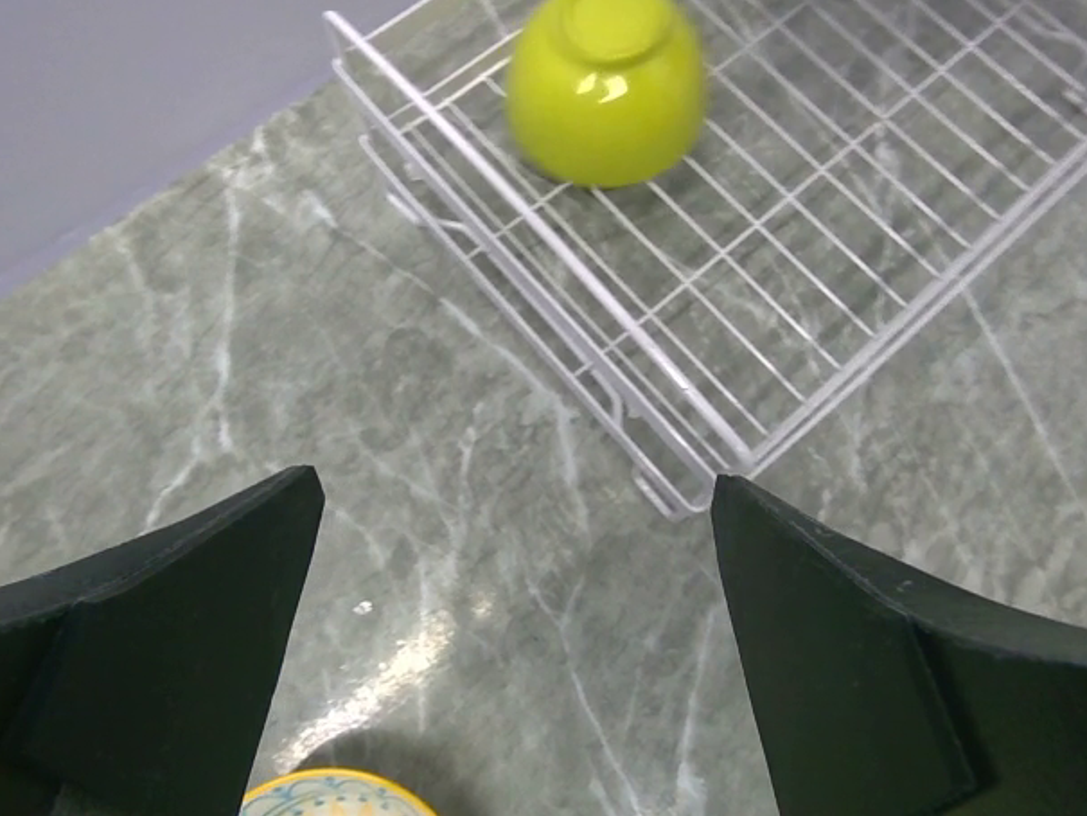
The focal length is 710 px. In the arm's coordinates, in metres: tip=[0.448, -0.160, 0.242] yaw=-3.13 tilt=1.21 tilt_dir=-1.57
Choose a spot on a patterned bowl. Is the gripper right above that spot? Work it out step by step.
Patterned bowl: pixel (331, 798)
Spot straight below the gripper: (528, 579)
Error right in the image ≈ -0.085 m
Error up in the image ≈ -0.099 m
Image right, in the arm's axes = (cos(yaw), sin(yaw)) = (cos(-3.13), sin(-3.13)) = (-1.000, -0.012)
Image up, in the arm's axes = (-sin(yaw), cos(yaw)) = (0.012, -1.000)
Move = error right × image right + error up × image up = -0.085 × (-1.000, -0.012) + (-0.099) × (0.012, -1.000) = (0.084, 0.100) m
Target = tip + move = (0.448, -0.160) + (0.084, 0.100) = (0.532, -0.060) m
Length of the move = √(0.084² + 0.100²) = 0.131 m
Lined up (within 0.02 m)? 0.131 ≥ 0.02, so no
